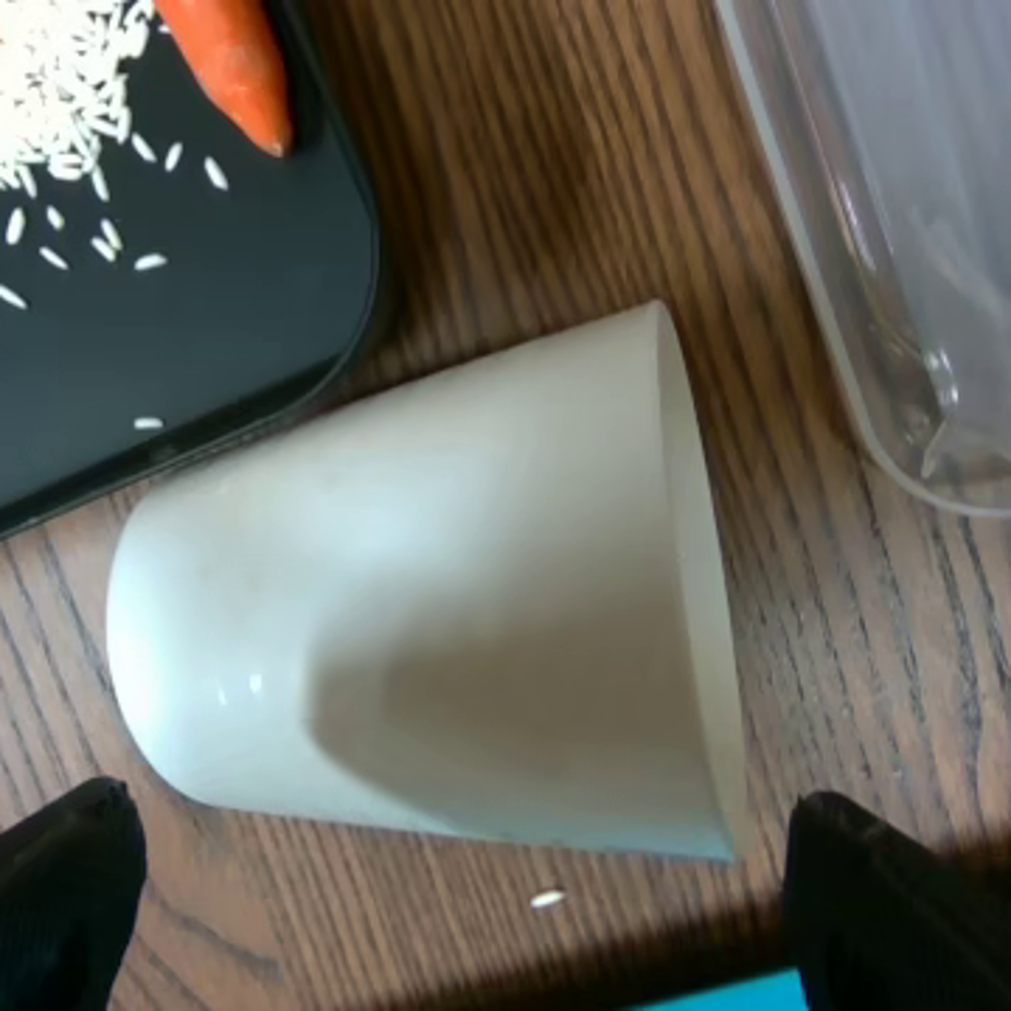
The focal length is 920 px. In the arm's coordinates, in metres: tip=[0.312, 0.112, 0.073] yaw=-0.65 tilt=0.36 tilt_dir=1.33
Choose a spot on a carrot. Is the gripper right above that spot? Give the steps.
Carrot: at (217, 57)
Going straight down, the gripper lands at: (472, 782)
Error right in the image ≈ -0.052 m
Error up in the image ≈ 0.101 m
Image right, in the arm's axes = (cos(yaw), sin(yaw)) = (cos(-0.65), sin(-0.65)) = (0.796, -0.605)
Image up, in the arm's axes = (-sin(yaw), cos(yaw)) = (0.605, 0.796)
Move = error right × image right + error up × image up = -0.052 × (0.796, -0.605) + 0.101 × (0.605, 0.796) = (0.020, 0.112) m
Target = tip + move = (0.312, 0.112) + (0.020, 0.112) = (0.332, 0.224) m
Distance to move = √(0.020² + 0.112²) = 0.114 m
Lined up (within 0.02 m)? 0.114 ≥ 0.02, so no
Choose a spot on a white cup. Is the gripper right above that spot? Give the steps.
White cup: at (422, 622)
Going straight down, the gripper lands at: (472, 782)
Error right in the image ≈ -0.006 m
Error up in the image ≈ 0.019 m
Image right, in the arm's axes = (cos(yaw), sin(yaw)) = (cos(-0.65), sin(-0.65)) = (0.796, -0.605)
Image up, in the arm's axes = (-sin(yaw), cos(yaw)) = (0.605, 0.796)
Move = error right × image right + error up × image up = -0.006 × (0.796, -0.605) + 0.019 × (0.605, 0.796) = (0.007, 0.019) m
Target = tip + move = (0.312, 0.112) + (0.007, 0.019) = (0.319, 0.131) m
Distance to move = √(0.007² + 0.019²) = 0.02025 m
Lined up (within 0.02 m)? 0.02025 ≥ 0.02, so no
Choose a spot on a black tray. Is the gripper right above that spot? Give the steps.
Black tray: at (212, 341)
Going straight down, the gripper lands at: (472, 782)
Error right in the image ≈ -0.061 m
Error up in the image ≈ 0.054 m
Image right, in the arm's axes = (cos(yaw), sin(yaw)) = (cos(-0.65), sin(-0.65)) = (0.796, -0.605)
Image up, in the arm's axes = (-sin(yaw), cos(yaw)) = (0.605, 0.796)
Move = error right × image right + error up × image up = -0.061 × (0.796, -0.605) + 0.054 × (0.605, 0.796) = (-0.016, 0.080) m
Target = tip + move = (0.312, 0.112) + (-0.016, 0.080) = (0.296, 0.192) m
Distance to move = √((-0.016)² + 0.080²) = 0.082 m
Lined up (within 0.02 m)? 0.082 ≥ 0.02, so no
